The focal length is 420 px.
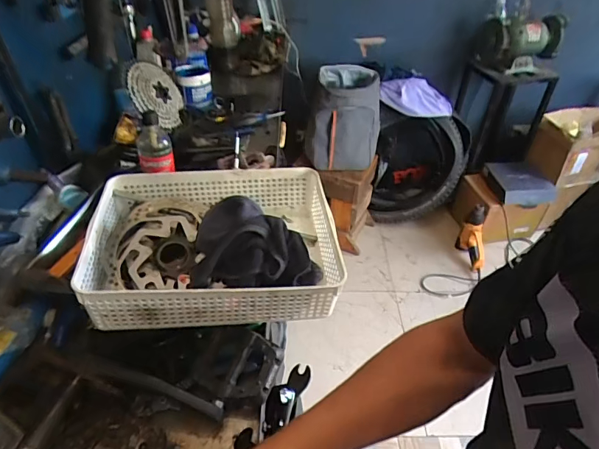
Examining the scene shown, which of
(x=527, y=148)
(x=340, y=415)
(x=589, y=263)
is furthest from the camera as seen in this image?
(x=527, y=148)

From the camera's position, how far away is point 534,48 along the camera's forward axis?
175.6 cm

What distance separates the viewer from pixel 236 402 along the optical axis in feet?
1.773

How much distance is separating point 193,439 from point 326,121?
4.170 ft

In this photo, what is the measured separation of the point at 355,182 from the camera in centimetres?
169.7

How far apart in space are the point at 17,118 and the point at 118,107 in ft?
1.202

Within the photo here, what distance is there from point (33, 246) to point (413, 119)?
1661 mm

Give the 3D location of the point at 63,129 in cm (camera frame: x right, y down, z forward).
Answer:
(-45.4, -18.2, 80.3)

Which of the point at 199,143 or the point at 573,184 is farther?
the point at 573,184

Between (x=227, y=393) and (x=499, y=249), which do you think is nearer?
(x=227, y=393)

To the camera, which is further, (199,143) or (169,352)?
(199,143)

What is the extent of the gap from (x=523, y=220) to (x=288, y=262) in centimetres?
171.1

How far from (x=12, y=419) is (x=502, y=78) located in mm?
1908

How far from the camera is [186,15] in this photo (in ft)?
4.897

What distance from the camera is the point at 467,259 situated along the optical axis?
1.906 meters

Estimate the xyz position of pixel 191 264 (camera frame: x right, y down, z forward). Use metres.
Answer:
(-0.145, 0.054, 0.563)

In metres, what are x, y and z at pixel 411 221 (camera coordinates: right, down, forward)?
(0.548, -0.012, 2.037)

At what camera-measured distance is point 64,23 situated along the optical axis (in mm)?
784

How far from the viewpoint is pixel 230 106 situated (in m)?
1.138

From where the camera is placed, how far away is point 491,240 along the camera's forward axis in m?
1.939

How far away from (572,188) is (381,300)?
3.273ft

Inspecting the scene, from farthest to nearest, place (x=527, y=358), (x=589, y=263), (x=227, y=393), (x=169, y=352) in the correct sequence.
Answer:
(x=169, y=352) > (x=227, y=393) > (x=527, y=358) > (x=589, y=263)

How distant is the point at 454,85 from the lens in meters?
2.037
